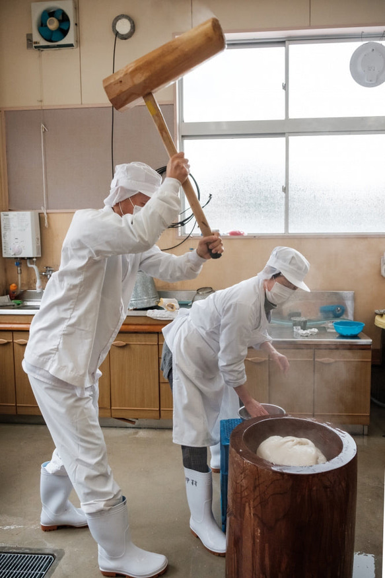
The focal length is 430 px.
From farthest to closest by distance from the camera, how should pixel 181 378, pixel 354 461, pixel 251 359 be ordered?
pixel 251 359
pixel 181 378
pixel 354 461

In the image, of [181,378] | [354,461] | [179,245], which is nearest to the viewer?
[354,461]

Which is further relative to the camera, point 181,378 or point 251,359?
point 251,359

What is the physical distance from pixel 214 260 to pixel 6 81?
7.88 ft

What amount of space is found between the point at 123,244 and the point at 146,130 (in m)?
2.47

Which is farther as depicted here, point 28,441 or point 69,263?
point 28,441

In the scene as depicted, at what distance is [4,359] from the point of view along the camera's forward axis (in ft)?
10.6

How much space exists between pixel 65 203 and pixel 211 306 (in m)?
2.26

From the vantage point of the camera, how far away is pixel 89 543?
2.00 meters

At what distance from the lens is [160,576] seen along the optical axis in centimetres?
179

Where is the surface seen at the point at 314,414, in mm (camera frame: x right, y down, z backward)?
(852, 880, -2986)

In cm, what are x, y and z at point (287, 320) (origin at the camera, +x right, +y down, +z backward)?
(77, 25, -343)

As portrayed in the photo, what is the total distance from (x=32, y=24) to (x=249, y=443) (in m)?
3.75

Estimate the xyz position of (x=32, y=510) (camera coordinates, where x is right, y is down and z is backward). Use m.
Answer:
(-0.85, 1.17, -2.26)

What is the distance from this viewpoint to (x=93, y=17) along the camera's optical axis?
11.7 ft

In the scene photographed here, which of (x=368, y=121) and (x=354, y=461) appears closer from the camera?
(x=354, y=461)

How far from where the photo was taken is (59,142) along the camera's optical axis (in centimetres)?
368

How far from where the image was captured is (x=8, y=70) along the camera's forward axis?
146 inches

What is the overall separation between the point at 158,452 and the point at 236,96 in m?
2.86

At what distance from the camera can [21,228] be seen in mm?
3648

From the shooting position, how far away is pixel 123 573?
177 cm

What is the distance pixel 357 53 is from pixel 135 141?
6.18ft

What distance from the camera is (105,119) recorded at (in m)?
3.62
